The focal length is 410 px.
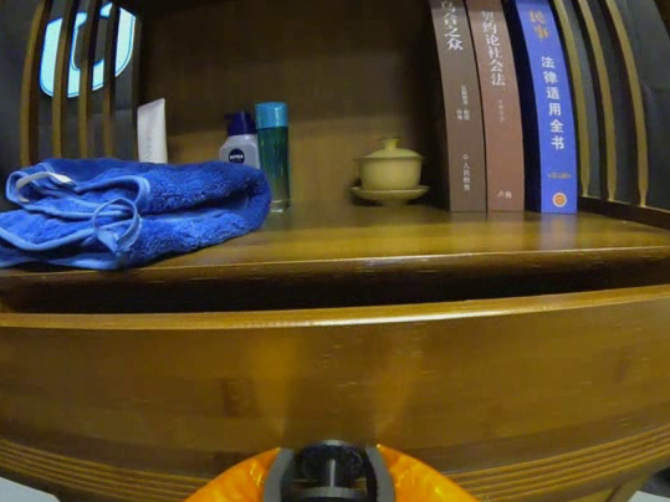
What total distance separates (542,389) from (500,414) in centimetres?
2.0

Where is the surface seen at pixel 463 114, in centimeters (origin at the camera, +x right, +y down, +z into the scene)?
(11.9, -14.8, 35.0)

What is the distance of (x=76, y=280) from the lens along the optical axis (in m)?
0.195

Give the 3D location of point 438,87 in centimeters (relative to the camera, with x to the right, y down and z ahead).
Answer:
(10.3, -19.1, 37.2)

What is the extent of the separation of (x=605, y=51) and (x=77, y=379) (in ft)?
1.634

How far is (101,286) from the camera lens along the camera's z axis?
19.7cm

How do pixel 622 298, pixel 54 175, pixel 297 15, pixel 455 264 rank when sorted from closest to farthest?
pixel 622 298
pixel 455 264
pixel 54 175
pixel 297 15

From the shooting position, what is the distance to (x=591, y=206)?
0.351 metres

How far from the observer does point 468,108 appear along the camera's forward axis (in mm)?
348

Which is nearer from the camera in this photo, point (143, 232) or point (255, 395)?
point (255, 395)

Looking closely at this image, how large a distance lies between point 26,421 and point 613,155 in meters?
0.496

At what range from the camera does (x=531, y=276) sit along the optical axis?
0.607ft

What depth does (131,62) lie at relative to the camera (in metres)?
0.458

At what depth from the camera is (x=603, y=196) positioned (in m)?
0.335

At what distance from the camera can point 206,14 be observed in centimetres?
47.5

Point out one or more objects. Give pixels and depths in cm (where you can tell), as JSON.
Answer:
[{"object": "folded blue terry towel", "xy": [117, 213], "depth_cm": 21.5}, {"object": "round dark knob", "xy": [328, 487]}, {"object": "wooden counter", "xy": [397, 237]}, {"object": "white tube", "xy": [153, 131], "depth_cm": 43.9}, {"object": "tall teal bottle", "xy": [272, 150], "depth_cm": 44.5}]

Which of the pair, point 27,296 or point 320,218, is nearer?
point 27,296

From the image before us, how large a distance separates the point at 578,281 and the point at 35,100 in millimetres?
451
